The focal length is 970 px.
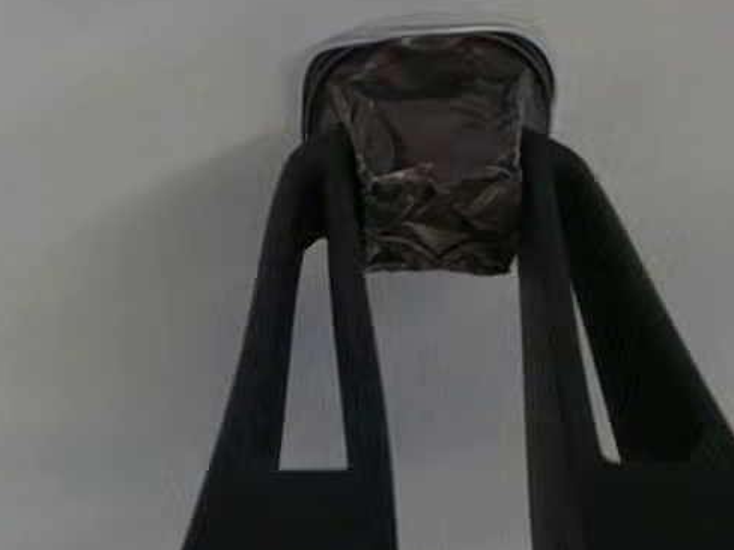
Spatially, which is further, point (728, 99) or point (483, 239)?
point (728, 99)

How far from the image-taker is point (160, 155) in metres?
0.137

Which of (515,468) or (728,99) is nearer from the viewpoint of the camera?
(728,99)

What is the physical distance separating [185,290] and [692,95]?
7.8cm

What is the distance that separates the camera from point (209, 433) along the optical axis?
16.0 cm

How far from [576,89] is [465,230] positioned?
3.4 centimetres

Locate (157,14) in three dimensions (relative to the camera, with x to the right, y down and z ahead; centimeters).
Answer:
(-2.8, -3.5, 12.7)

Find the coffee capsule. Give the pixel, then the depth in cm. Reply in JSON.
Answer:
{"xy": [438, 119], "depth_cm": 10.7}

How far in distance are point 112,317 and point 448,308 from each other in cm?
5.2

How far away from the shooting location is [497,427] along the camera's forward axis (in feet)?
0.512

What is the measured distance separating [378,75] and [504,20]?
0.023 meters

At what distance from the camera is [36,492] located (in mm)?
168

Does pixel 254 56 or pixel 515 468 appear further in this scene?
pixel 515 468

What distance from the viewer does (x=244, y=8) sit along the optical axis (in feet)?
0.412

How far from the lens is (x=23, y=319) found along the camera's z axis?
15.1 cm

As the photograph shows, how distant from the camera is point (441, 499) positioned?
164 mm

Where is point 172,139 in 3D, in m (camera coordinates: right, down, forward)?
(-0.027, -0.019, 0.135)

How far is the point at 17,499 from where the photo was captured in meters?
0.169
